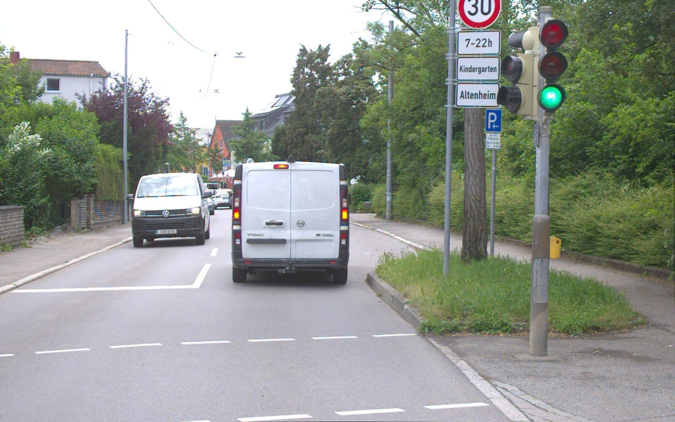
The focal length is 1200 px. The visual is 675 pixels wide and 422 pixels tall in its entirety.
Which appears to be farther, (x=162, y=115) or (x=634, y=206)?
(x=162, y=115)

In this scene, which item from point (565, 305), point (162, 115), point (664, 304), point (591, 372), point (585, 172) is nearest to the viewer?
point (591, 372)

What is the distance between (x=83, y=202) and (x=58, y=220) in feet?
4.00

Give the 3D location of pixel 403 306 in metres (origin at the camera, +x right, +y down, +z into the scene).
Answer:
(0.89, 1.29, 15.68)

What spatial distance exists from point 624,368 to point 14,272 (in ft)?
45.9

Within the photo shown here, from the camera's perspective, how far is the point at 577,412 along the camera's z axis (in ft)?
28.3

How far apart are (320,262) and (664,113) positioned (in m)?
10.1

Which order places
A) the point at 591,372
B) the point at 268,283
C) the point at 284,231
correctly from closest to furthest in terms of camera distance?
the point at 591,372 < the point at 284,231 < the point at 268,283

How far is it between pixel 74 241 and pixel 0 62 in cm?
670

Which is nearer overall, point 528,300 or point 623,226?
point 528,300

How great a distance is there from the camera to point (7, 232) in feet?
86.4

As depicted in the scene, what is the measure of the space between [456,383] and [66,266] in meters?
15.5

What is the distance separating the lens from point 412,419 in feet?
27.0

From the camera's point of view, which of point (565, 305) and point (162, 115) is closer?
point (565, 305)

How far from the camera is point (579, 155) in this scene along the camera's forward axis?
89.5 ft

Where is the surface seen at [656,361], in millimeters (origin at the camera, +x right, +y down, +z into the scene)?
(2996, 1429, 11220)

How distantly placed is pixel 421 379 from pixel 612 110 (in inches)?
734

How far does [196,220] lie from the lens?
1248 inches

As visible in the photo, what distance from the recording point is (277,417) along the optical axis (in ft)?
26.8

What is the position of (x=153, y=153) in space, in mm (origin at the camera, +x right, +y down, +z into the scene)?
(-8431, -2468, 55929)

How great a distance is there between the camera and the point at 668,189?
72.1 ft

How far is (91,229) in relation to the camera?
38837 mm

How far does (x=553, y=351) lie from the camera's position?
1083 centimetres
